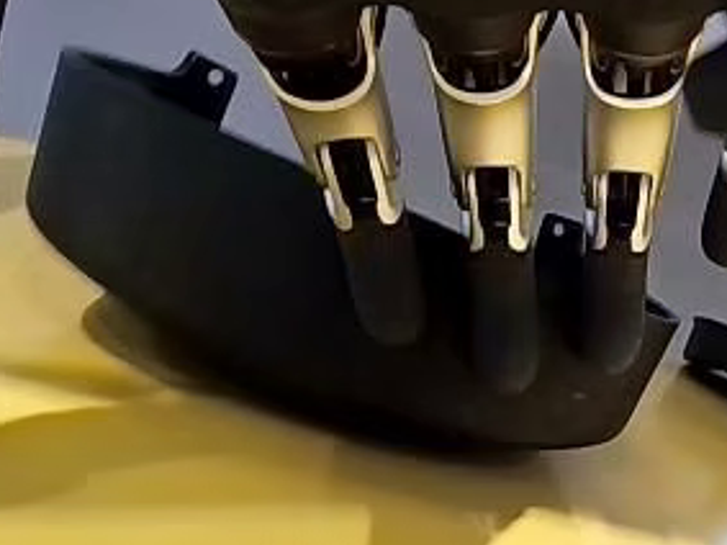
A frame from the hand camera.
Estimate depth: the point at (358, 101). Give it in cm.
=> Roughly 14.8 cm.
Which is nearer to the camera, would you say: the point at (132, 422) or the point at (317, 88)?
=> The point at (317, 88).
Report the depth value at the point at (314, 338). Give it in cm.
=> Roughly 18.8 cm.
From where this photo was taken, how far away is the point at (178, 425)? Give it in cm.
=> Roughly 17.9 cm.
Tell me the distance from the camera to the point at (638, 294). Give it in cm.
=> Roughly 17.4 cm.
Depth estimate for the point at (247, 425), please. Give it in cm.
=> Roughly 19.2 cm.
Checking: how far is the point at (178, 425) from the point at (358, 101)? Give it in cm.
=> Roughly 7.9 cm.
